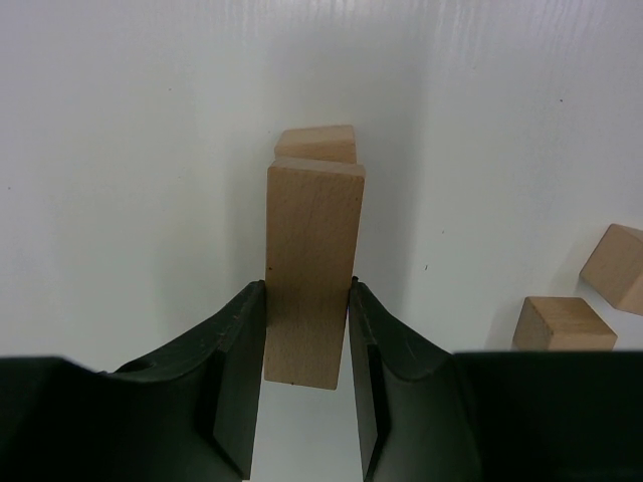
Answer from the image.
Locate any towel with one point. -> Not found
Depth-wise, the spot at pixel (298, 435) or the tan block at (319, 144): which comes first? -> The tan block at (319, 144)
